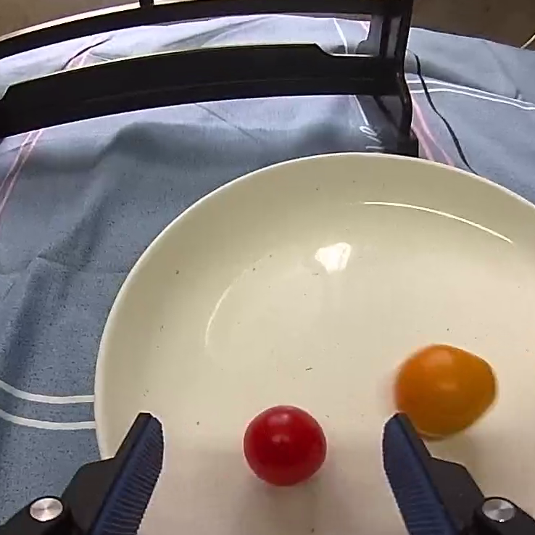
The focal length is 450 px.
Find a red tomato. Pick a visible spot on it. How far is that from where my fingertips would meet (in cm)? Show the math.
Where the fingertips would meet: at (270, 428), depth ≈ 13.1 cm
Red tomato: at (283, 442), depth ≈ 14.8 cm
Ahead = object depth - fingertip depth = 14.8 - 13.1 = 1.7 cm
Right of the fingertips ≈ 0.4 cm
Down from the fingertips ≈ 1.0 cm
Total distance = sqrt(ahead^2 + right^2 + down^2) = sqrt(1.7^2 + 0.4^2 + 1.0^2) = 2.0 cm
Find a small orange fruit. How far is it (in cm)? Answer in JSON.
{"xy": [444, 386], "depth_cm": 16.3}
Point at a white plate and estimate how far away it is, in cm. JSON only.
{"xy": [307, 275], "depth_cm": 22.6}
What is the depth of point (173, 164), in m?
0.29
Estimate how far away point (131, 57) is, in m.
0.27
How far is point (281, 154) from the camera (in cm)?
30.5
